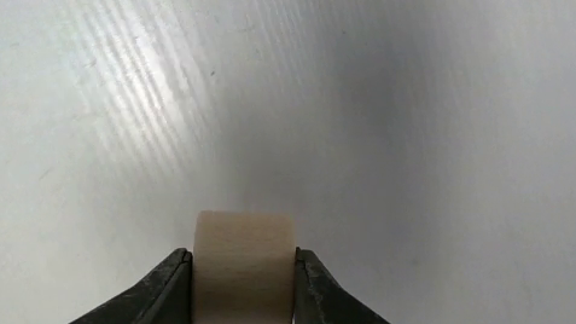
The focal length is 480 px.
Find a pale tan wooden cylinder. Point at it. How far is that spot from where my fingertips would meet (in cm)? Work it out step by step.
Where the fingertips would meet: at (244, 261), depth ≈ 14.9 cm
Pale tan wooden cylinder: at (242, 250), depth ≈ 13.2 cm
Ahead = object depth - fingertip depth = 13.2 - 14.9 = -1.7 cm
Right of the fingertips ≈ 0.0 cm
Down from the fingertips ≈ -0.5 cm
Total distance = √(ahead² + right² + down²) = √((-1.7)² + 0.0² + (-0.5)²) = 1.8 cm
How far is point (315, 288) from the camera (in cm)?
10.7
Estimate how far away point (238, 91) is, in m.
0.18
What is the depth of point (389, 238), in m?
0.20
